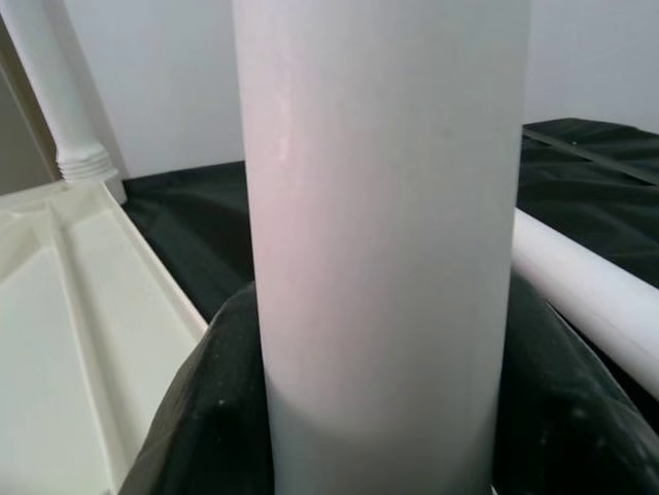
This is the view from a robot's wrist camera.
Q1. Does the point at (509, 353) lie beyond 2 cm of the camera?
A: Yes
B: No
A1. A

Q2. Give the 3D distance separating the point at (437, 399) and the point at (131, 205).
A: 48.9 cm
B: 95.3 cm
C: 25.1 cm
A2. A

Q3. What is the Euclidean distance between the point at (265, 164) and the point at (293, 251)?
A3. 1.3 cm

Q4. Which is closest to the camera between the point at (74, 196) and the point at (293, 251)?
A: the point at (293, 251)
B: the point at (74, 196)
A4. A

